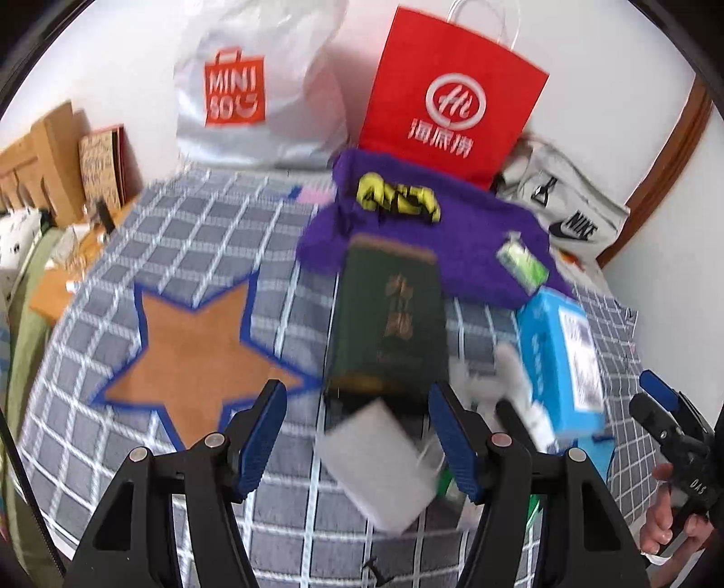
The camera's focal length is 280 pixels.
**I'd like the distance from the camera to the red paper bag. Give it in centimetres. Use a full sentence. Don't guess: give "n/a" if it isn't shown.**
Looking through the camera, the red paper bag is about 27.5 cm away.

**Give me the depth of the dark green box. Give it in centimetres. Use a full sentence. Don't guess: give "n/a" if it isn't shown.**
The dark green box lies at roughly 18.2 cm from the camera.

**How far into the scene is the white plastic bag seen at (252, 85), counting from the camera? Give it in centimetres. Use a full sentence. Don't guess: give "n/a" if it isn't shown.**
In camera coordinates, the white plastic bag seen at (252, 85) has a depth of 21.0 cm.

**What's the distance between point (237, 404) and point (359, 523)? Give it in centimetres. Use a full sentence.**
The vector from point (237, 404) to point (359, 523) has a length of 12.5 cm.

